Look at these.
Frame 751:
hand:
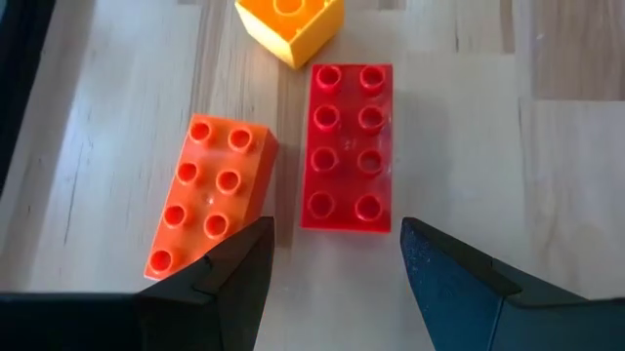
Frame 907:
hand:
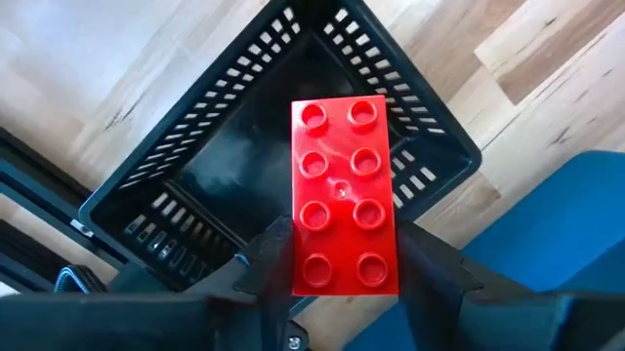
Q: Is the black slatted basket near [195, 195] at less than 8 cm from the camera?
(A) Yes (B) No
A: (B)
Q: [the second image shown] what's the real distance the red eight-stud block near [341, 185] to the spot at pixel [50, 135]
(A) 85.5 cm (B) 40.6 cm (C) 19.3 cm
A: (C)
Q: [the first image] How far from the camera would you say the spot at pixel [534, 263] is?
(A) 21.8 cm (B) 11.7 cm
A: (B)
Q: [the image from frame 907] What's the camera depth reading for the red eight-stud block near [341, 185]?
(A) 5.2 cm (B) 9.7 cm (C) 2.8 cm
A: (B)
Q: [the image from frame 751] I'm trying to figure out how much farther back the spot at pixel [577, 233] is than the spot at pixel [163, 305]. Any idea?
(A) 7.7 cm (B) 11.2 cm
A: (A)
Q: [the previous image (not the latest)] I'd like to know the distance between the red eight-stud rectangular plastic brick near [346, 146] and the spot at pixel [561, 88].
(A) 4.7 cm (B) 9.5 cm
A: (B)
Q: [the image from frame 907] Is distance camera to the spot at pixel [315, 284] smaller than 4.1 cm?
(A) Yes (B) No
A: (B)
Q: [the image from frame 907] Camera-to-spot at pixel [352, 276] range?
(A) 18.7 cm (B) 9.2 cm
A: (B)
